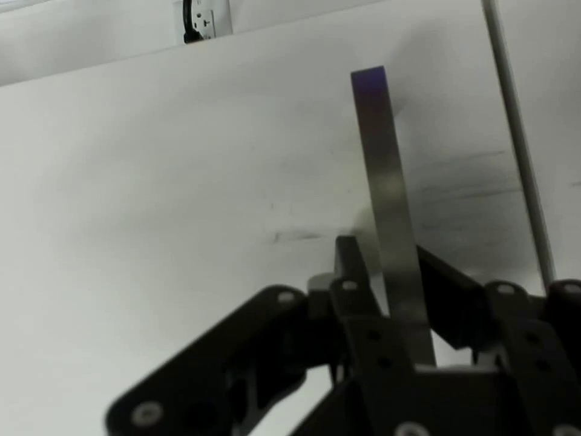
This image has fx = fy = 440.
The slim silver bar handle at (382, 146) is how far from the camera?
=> About 6.0 inches.
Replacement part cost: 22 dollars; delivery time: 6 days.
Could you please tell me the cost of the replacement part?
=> 22 dollars
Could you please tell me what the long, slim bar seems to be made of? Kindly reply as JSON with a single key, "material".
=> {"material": "metal"}
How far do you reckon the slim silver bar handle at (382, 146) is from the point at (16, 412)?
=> About 7.9 inches.
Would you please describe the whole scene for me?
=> A long, slim metallic bar runs across a pale, smudged flat surface, with black gripper parts at the bottom of the view. A dark gap runs along the right side of the surface. At the top left, a black plug or cord sits at a white power outlet.
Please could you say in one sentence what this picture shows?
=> A black robotic gripper is positioned around a slim metallic bar in front of a pale, scuffed panel, with a power outlet visible in the background.
